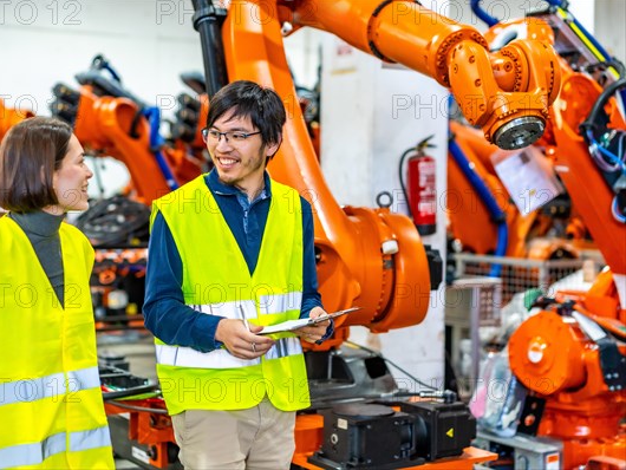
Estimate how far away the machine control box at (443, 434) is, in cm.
375.0
